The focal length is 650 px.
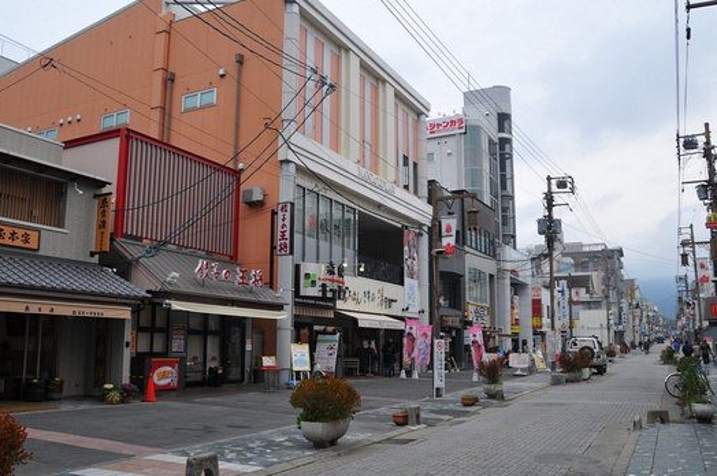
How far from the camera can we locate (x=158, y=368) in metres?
19.4

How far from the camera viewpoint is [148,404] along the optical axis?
1732cm

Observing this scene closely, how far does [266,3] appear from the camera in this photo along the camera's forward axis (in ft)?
88.7

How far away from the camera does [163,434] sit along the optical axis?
1265cm

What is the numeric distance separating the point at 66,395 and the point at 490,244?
4157 centimetres

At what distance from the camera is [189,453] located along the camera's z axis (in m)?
10.8

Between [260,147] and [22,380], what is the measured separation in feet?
42.1

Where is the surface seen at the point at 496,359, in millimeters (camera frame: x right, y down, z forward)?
(4875, 4295, 23019)

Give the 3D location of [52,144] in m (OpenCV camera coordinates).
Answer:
(-8.98, -2.75, 18.96)

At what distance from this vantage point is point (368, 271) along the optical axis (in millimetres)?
32899

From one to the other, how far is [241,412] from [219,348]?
740 cm

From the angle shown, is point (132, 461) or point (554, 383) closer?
point (132, 461)

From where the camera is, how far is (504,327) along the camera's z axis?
55803 mm

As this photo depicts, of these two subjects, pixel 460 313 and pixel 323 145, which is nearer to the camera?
pixel 323 145

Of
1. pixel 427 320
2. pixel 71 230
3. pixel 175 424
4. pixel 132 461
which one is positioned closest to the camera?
pixel 132 461

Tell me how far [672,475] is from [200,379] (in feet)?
55.8

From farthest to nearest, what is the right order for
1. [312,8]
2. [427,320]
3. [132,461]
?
[427,320], [312,8], [132,461]

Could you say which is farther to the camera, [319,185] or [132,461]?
[319,185]

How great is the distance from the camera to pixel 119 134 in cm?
2069

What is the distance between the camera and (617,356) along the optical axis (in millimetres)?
77753

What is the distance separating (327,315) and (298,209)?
4.73 metres

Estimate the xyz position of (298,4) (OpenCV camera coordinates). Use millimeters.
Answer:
(-2442, -9567, 26684)
